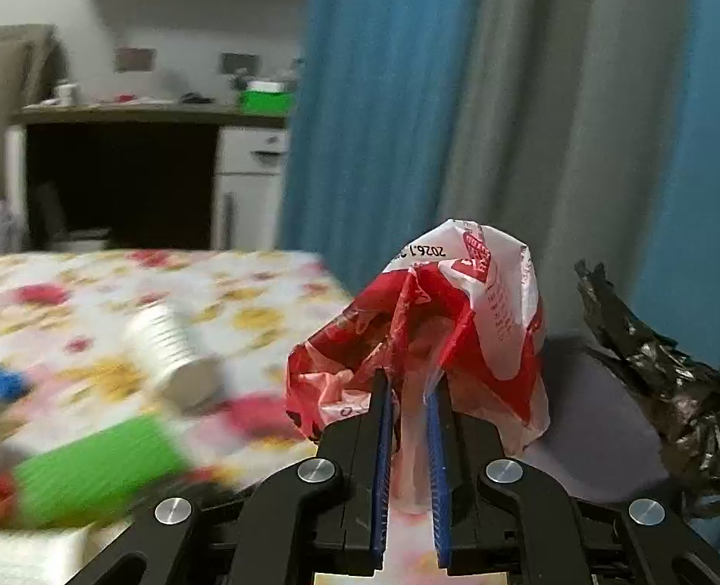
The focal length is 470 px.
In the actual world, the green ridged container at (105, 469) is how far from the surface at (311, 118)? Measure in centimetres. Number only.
112.7
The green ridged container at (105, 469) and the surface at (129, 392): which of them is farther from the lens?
surface at (129, 392)
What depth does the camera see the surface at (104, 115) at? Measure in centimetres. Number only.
117.0
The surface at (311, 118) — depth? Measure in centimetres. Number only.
120.8
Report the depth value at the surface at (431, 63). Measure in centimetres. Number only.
62.2
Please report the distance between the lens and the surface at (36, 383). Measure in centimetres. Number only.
33.4
